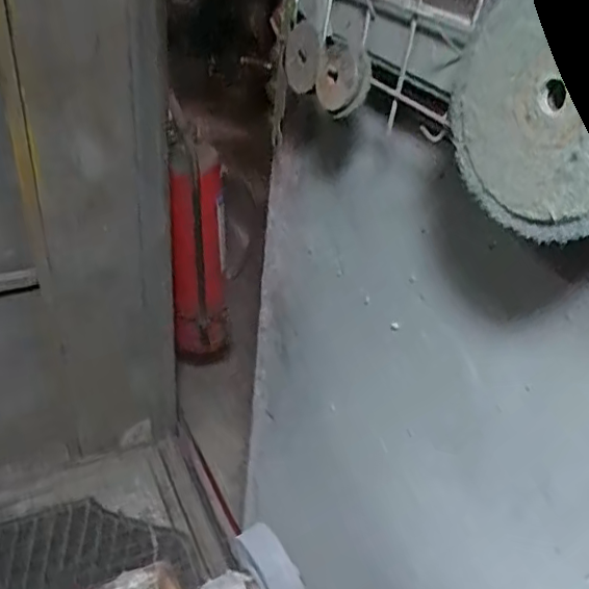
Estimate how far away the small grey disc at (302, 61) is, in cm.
53.3
